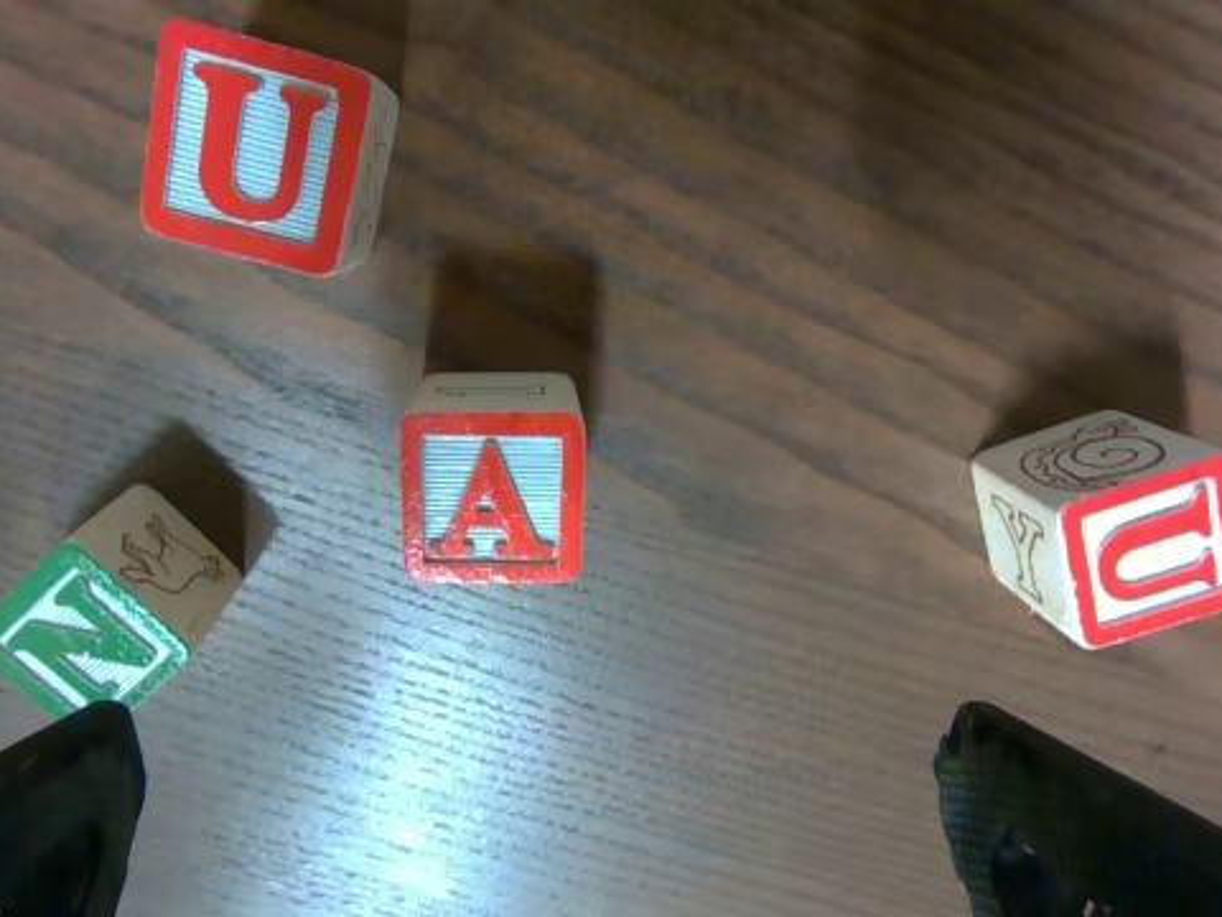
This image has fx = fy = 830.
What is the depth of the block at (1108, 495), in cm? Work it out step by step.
Real size ≈ 4.1 cm
Opposite edges: (1085, 419), (1149, 633)
Size in the image = √((1149 − 1085)² + (633 − 419)²) = 223 px
Depth = focal length × real size / size in the image = 830 × 4.1 / 223 = 15.3 cm
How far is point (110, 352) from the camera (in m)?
0.158
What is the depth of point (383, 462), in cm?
16.5
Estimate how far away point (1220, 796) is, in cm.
19.5
